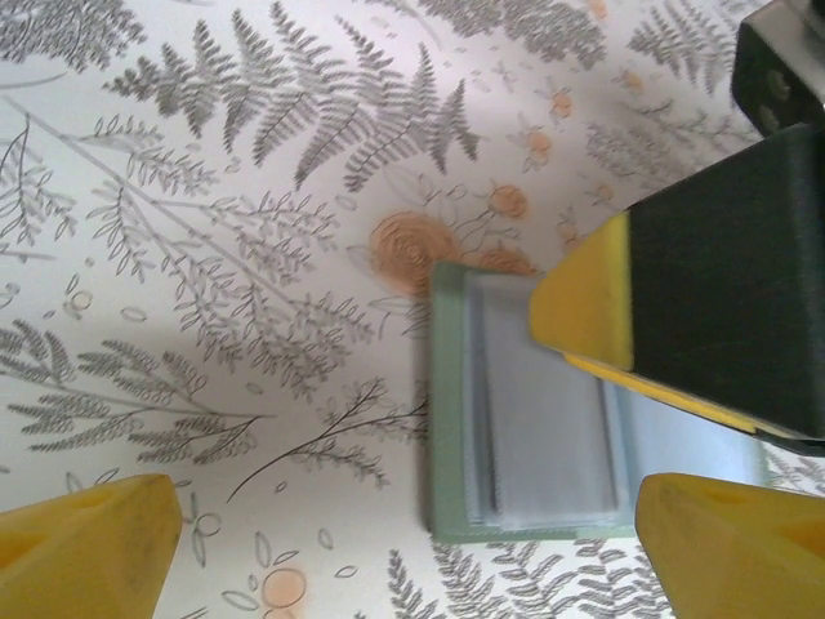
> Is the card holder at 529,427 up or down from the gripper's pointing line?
down
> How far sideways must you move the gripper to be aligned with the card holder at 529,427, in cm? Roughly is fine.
right: 4
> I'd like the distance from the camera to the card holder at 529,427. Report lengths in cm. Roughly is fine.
19
